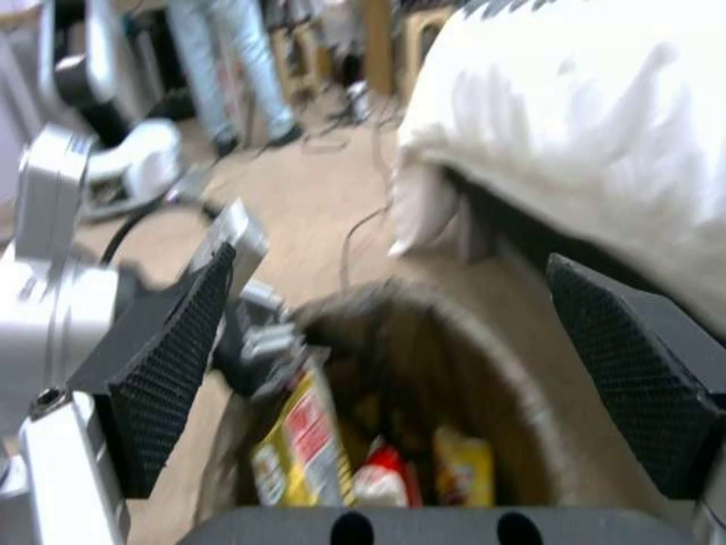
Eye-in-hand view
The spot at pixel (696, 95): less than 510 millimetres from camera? Yep.
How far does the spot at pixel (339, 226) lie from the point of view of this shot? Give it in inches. 53.1 inches.
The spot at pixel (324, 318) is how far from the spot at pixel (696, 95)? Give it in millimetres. 372 millimetres.
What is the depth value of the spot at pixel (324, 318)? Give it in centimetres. 33.5 centimetres.
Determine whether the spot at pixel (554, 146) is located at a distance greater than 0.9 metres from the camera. Nope.
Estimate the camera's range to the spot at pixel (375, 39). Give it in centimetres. 236.9 centimetres.
